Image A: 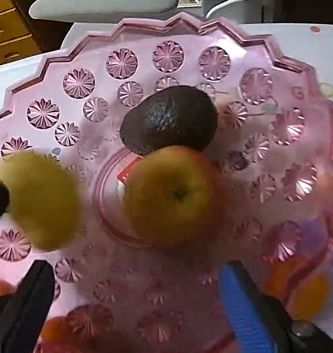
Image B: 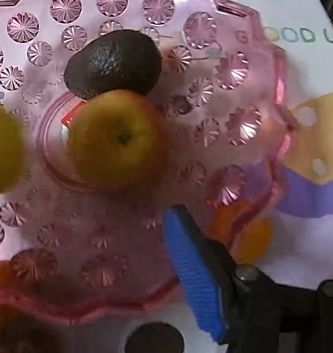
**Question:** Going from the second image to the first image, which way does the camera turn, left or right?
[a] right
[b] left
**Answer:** b

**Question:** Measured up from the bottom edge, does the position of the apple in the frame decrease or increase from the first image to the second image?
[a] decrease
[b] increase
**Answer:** b

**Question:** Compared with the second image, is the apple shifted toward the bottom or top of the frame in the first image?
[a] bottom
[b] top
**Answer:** a

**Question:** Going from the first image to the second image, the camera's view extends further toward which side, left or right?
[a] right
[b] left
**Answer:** a

